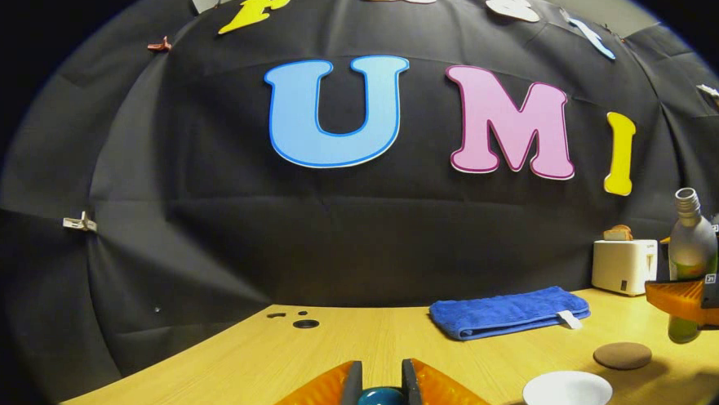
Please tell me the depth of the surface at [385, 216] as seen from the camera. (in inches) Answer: Maybe 22.2 in.
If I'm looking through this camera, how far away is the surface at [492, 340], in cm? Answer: It's 32.3 cm away.
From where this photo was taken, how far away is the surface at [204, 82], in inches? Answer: Estimated at 21.5 in.
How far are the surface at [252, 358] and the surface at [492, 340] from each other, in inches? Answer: Close to 15.0 in.
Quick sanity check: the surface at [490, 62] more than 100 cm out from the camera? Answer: no
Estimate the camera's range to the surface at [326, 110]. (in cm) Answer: About 54.7 cm from the camera.
